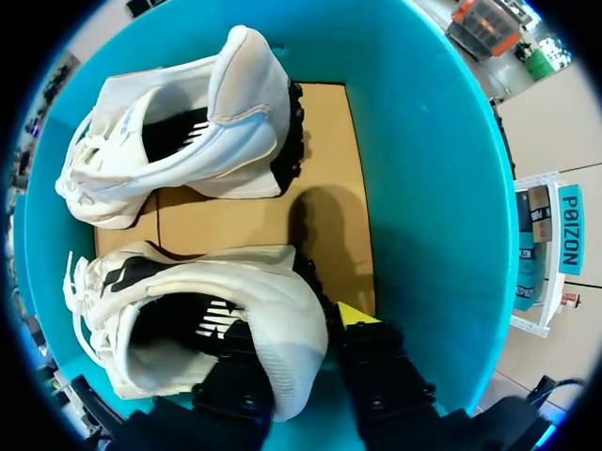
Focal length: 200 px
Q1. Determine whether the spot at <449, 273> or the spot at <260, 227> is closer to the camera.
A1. the spot at <449, 273>

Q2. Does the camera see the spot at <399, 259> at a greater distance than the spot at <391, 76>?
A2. yes

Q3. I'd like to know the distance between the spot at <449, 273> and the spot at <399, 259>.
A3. approx. 51 millimetres

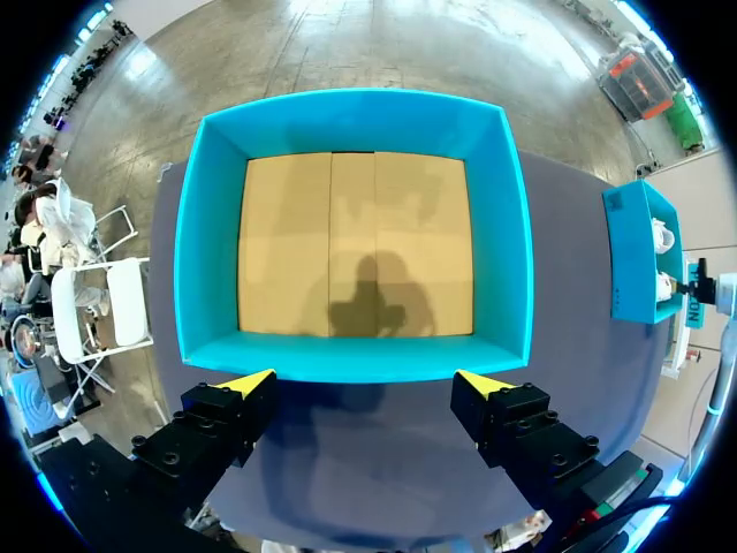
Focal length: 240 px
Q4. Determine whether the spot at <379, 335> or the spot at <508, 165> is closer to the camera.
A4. the spot at <508, 165>

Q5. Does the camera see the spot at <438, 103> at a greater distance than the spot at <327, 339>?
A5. no

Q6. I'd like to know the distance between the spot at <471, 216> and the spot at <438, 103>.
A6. approx. 179 millimetres

